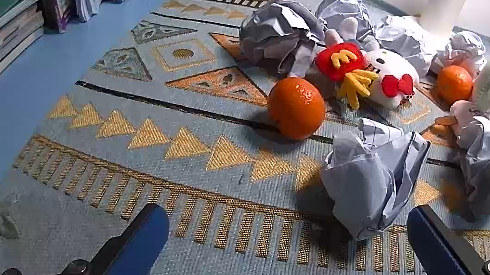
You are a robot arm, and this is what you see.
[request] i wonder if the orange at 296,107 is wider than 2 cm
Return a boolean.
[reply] true
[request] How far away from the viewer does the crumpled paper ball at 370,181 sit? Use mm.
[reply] I'd say 125 mm.
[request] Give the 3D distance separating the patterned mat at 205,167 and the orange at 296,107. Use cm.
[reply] Roughly 6.4 cm in a straight line.
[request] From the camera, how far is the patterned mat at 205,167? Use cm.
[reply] Estimated at 16.2 cm.
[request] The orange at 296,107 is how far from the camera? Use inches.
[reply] Depth: 6.6 in.
